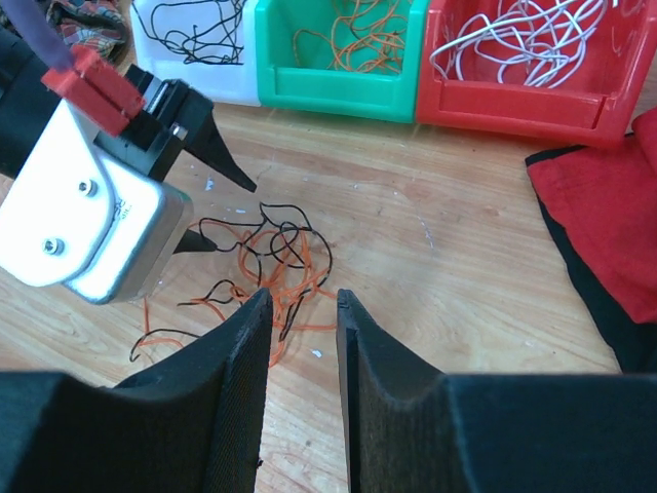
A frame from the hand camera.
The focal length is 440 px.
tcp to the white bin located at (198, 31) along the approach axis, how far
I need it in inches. 12.9 inches
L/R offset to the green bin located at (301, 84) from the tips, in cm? left 1.1 centimetres
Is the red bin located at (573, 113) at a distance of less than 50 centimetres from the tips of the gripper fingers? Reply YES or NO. YES
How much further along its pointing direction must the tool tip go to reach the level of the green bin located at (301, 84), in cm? 21.1 centimetres
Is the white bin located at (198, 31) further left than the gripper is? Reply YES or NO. YES
